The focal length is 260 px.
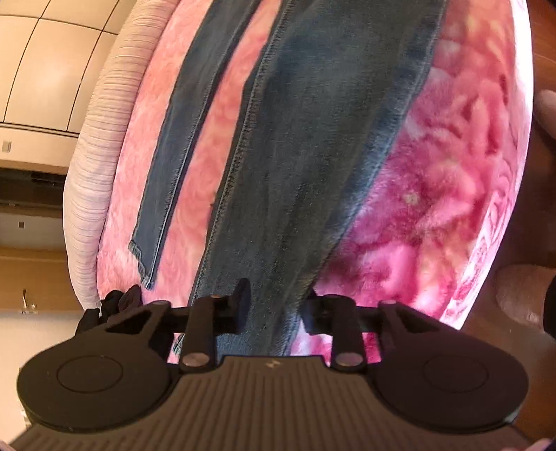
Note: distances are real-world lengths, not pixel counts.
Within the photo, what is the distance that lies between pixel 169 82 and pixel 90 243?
59.6 cm

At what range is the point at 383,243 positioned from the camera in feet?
0.426

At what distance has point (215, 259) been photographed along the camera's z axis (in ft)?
0.749

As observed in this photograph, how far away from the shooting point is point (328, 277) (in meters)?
0.152

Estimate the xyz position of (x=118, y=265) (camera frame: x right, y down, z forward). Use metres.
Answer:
(-0.402, 0.101, 0.566)

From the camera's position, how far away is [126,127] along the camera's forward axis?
0.636 metres

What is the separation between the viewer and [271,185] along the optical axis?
7.17 inches

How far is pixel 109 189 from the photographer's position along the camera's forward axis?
67.9 cm

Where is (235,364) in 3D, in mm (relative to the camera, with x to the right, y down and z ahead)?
(-11, 36, 60)

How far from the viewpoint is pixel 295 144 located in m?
0.168

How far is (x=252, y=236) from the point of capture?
19.5cm

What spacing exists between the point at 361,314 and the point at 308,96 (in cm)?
14.0

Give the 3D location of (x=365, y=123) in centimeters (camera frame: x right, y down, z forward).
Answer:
(4.8, -5.6, 13.1)

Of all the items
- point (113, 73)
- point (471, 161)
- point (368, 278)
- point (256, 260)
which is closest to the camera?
point (471, 161)

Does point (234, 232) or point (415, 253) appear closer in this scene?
point (415, 253)

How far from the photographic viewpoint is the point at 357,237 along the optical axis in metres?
0.140

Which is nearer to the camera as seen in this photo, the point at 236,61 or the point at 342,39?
the point at 342,39

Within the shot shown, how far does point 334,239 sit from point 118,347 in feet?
0.386

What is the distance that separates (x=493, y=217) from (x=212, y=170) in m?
0.249

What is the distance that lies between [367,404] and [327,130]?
0.143 meters

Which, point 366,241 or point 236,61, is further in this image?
point 236,61

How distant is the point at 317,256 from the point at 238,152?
4.58 inches

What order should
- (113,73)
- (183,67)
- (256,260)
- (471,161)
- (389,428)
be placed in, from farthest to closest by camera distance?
(113,73), (183,67), (256,260), (471,161), (389,428)
